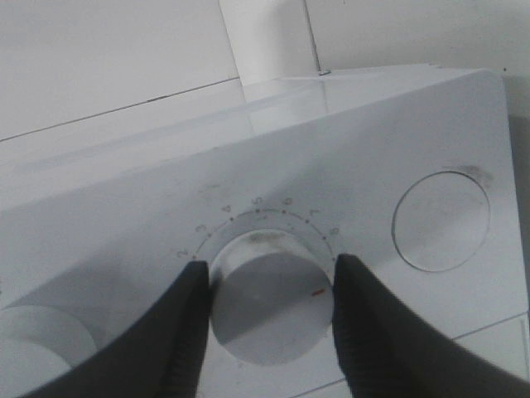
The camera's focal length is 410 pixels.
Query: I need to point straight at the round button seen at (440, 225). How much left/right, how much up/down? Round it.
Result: It needs 0.06 m to the right and 0.01 m up.
